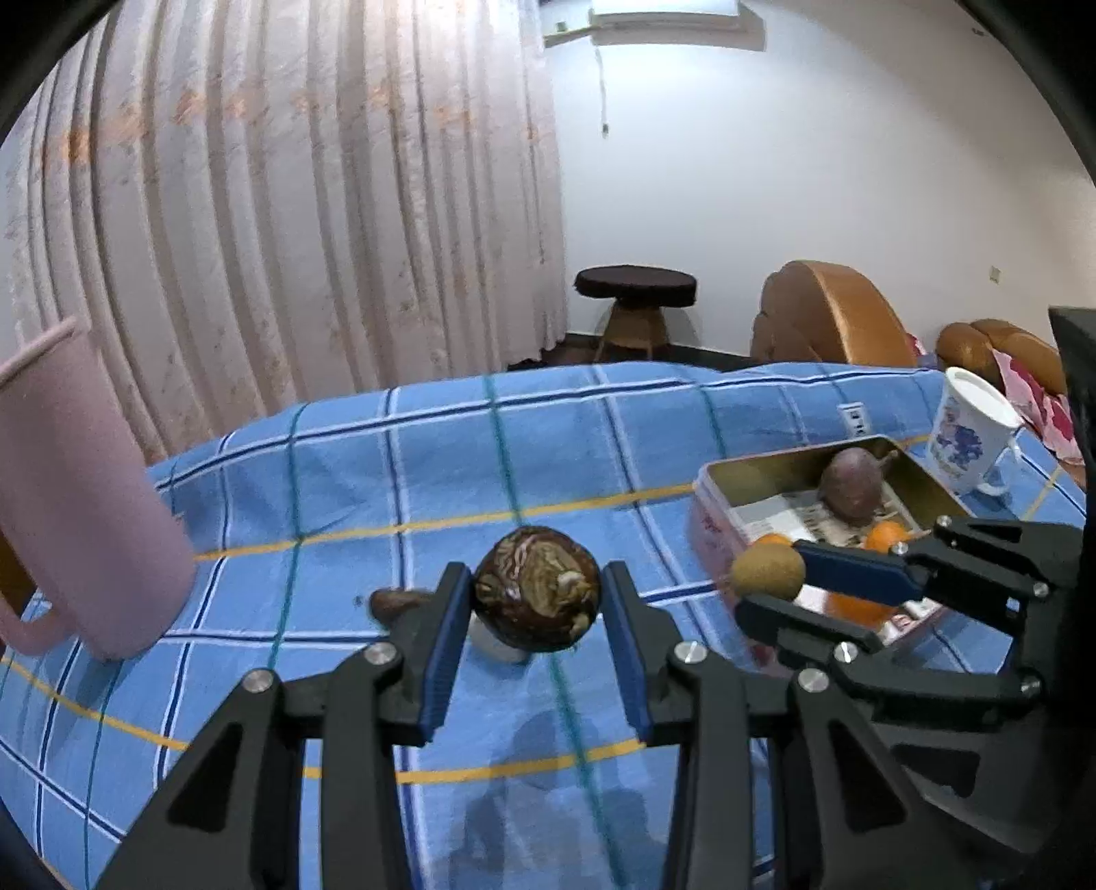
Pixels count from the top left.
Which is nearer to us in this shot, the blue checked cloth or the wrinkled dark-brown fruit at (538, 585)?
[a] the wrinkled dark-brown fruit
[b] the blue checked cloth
a
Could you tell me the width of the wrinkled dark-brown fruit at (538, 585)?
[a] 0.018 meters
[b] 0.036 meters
b
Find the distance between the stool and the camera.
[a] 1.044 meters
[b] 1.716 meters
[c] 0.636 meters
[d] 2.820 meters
b
